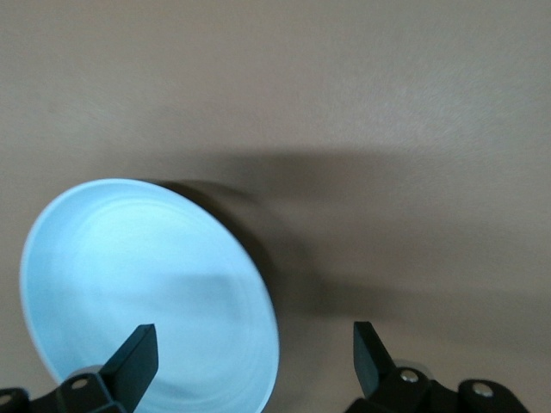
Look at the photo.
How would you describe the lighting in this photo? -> The lighting is dim and uneven, with soft dark shadows stretching across the surface.
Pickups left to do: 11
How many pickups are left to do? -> 11 pickups
camera to the blue plate seen at (147, 285) distance pls -> 245 mm
Estimate the distance between the camera and the spot at (230, 204). -> 224 mm
How much is the distance from the spot at (355, 245) to the blue plate seen at (147, 285)? -> 153 mm
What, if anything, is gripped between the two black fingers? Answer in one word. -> Nothing
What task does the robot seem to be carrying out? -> It seems to be reaching toward a dish with its gripper open, perhaps to pick it up.
